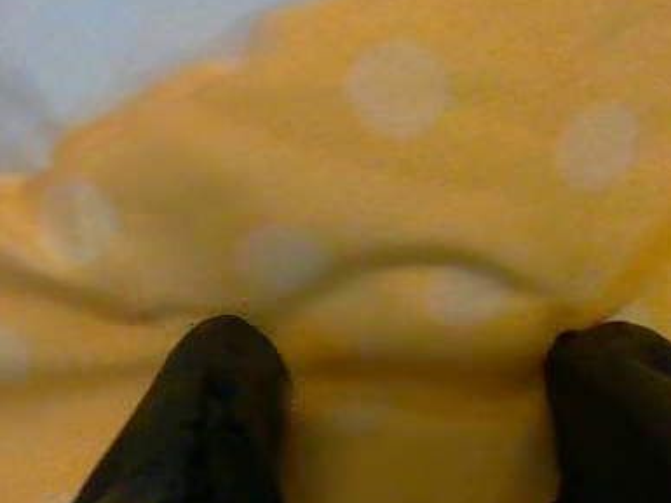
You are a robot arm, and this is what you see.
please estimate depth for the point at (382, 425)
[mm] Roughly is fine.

about 94 mm

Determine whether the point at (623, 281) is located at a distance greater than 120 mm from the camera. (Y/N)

N

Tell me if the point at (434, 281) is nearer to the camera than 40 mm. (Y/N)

N

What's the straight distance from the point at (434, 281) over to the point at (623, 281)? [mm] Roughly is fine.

about 25 mm

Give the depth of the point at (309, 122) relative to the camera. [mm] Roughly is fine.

about 88 mm

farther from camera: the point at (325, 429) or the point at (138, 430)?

the point at (325, 429)

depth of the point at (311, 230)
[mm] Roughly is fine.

about 90 mm

